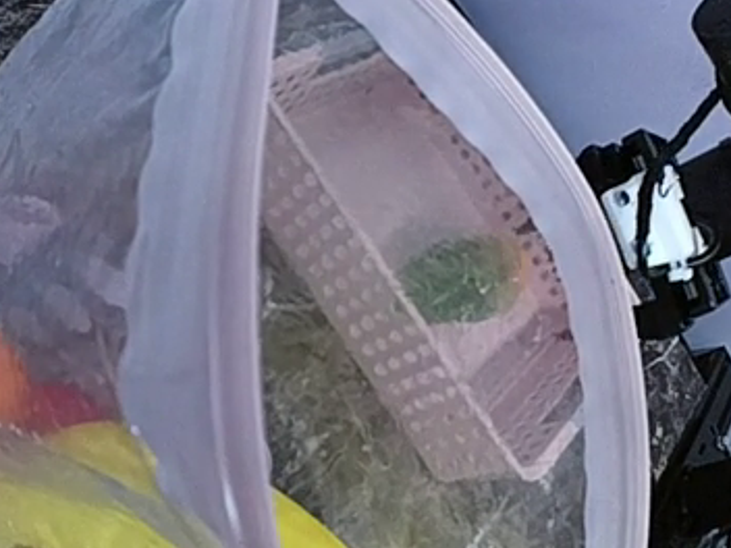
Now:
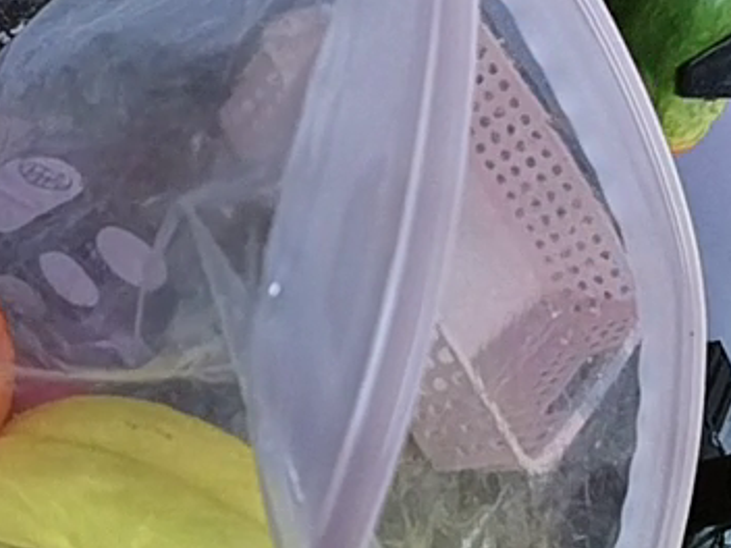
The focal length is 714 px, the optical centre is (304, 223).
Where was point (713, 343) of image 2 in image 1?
[714, 348]
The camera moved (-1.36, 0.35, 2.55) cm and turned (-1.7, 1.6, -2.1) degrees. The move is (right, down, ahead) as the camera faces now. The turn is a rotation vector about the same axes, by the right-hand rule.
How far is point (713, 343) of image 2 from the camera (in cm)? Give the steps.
Match in image 1: (714, 348)
Lens distortion: too large to triangulate
Estimated depth ≈ 69.7 cm
